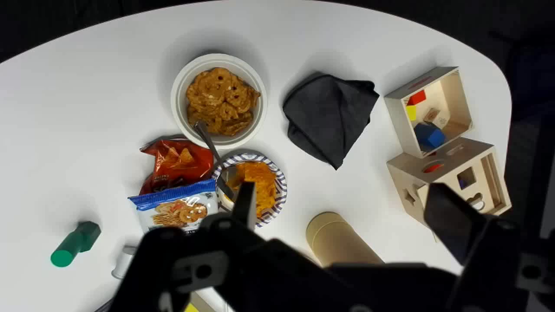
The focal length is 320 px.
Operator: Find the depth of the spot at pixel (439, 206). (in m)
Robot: 0.149
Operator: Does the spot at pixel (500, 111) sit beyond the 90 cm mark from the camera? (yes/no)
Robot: no
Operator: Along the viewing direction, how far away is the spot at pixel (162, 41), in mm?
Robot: 526
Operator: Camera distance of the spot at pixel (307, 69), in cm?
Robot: 59.3
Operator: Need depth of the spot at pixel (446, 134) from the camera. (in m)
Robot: 0.648
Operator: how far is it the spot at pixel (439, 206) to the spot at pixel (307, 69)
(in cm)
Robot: 48.3
